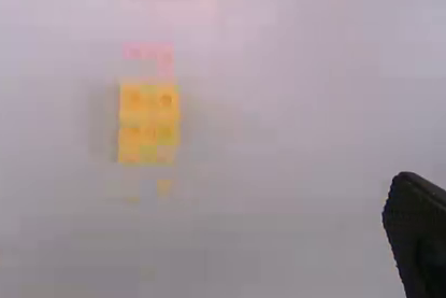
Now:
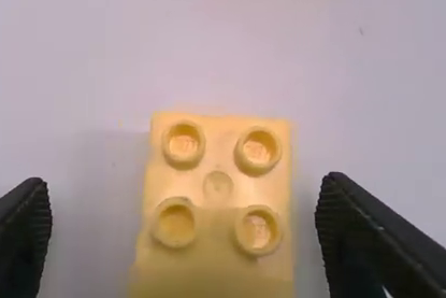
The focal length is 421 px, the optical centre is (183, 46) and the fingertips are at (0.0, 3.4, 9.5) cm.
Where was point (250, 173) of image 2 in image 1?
[162, 112]
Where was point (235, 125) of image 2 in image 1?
[156, 93]
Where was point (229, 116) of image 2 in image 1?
[153, 88]
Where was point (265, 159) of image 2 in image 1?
[168, 105]
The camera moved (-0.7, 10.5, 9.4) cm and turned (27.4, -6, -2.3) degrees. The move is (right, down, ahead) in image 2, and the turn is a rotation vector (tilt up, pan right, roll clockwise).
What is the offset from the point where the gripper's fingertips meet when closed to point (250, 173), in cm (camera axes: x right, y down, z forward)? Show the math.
In image 1: (162, 112)
Lens distortion: small
Without the rotation = (162, 112) rotated by (-27.4, 6, 2.3) degrees = (199, 355)
Shift in y = 355 − 173 = 182 px
Pixels from centre = 355 − 46 = 309 px
Depth = (focal length × move down − pixels from centre × move ahead) ÷ shift = (421 × 10.5 − 309 × 9.4) ÷ 182 = (4420.5 − 2904.6) ÷ 182 = 1515.9 ÷ 182 = 8.3 cm
Right of the camera = (x − centre x) × depth ÷ focal length = (250 − 183) × 8.3 ÷ 421 = 1.3 cm
Down from the camera = (y − centre y) × depth ÷ focal length = (173 − 46) × 8.3 ÷ 421 = 2.5 cm
From the fingertips = (right, down, depth) − fingertips = (1.3, 2.5, 8.3) − (0.0, 3.4, 9.5) = (1.3, -0.9, -1.2) cm
Would the fingertips close on that exact spot? maybe
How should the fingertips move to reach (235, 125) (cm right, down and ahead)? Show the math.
In image 1: (156, 93)
Lens distortion: small
Without the rotation = (156, 93) rotated by (-27.4, 6, 2.3) degrees = (193, 327)
Shift in y = 327 − 125 = 202 px
Pixels from centre = 327 − 46 = 281 px
Depth = (focal length × move down − pixels from centre × move ahead) ÷ shift = (421 × 10.5 − 281 × 9.4) ÷ 202 = (4420.5 − 2641.4) ÷ 202 = 1779.1 ÷ 202 = 8.8 cm
Right of the camera = (x − centre x) × depth ÷ focal length = (235 − 183) × 8.8 ÷ 421 = 1.1 cm
Down from the camera = (y − centre y) × depth ÷ focal length = (125 − 46) × 8.8 ÷ 421 = 1.7 cm
From the fingertips = (right, down, depth) − fingertips = (1.1, 1.7, 8.8) − (0.0, 3.4, 9.5) = (1.1, -1.7, -0.7) cm
Would the fingertips close on that exact spot? no
